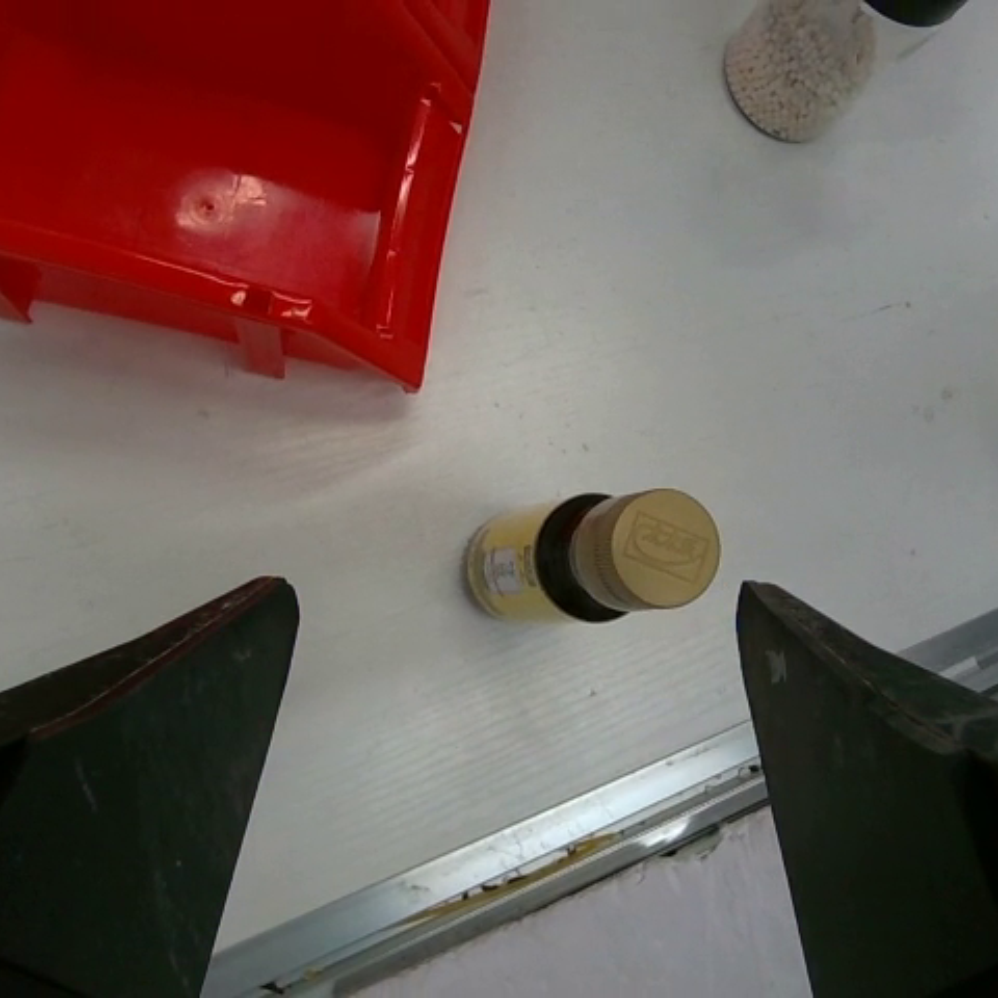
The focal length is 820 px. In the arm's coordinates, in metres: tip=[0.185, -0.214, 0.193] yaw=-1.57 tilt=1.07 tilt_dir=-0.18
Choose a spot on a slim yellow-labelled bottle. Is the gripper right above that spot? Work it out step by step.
Slim yellow-labelled bottle: pixel (599, 558)
Going straight down, the gripper lands at: (389, 616)
Error right in the picture ≈ 0.030 m
Error up in the picture ≈ 0.011 m
Picture right, in the arm's axes = (cos(yaw), sin(yaw)) = (cos(-1.57), sin(-1.57)) = (0.001, -1.000)
Picture up, in the arm's axes = (-sin(yaw), cos(yaw)) = (1.000, 0.001)
Move = error right × picture right + error up × picture up = 0.030 × (0.001, -1.000) + 0.011 × (1.000, 0.001) = (0.011, -0.030) m
New position = tip + move = (0.185, -0.214) + (0.011, -0.030) = (0.196, -0.244) m
Length of the move = √(0.011² + (-0.030)²) = 0.032 m
Lined up (within 0.02 m)? 0.032 ≥ 0.02, so no
